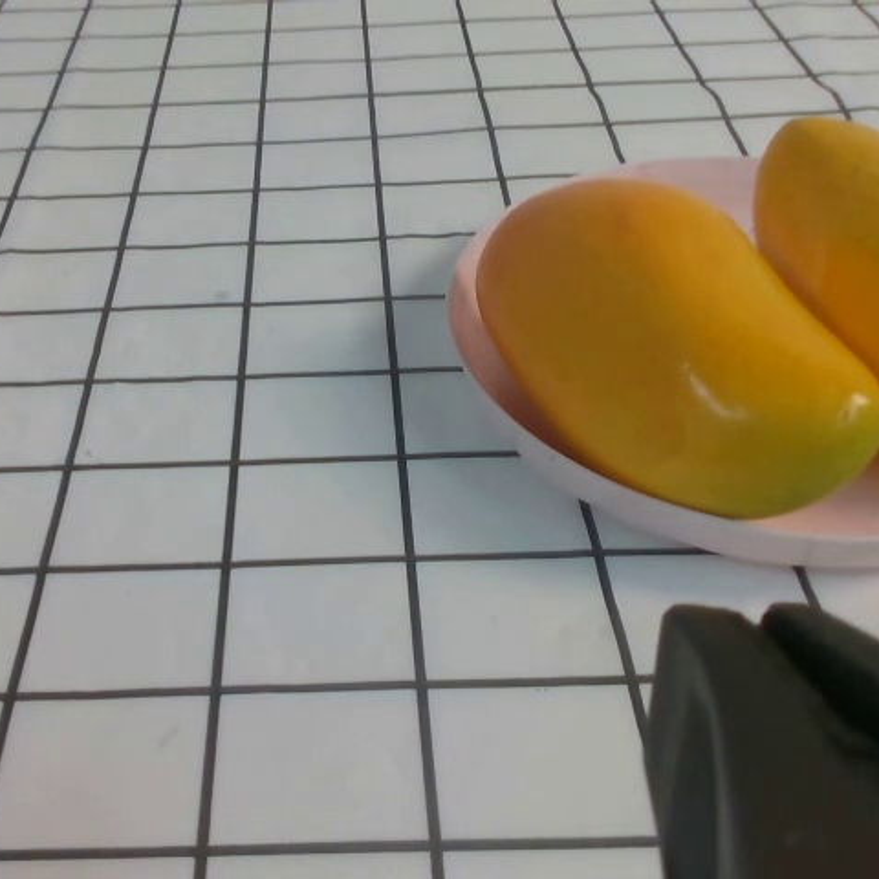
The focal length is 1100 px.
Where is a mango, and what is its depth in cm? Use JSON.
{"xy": [687, 379], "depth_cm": 25.5}
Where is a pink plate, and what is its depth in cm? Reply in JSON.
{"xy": [856, 530], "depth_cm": 28.5}
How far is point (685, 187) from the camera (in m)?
0.39
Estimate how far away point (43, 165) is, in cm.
46.5
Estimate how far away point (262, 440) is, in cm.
32.9
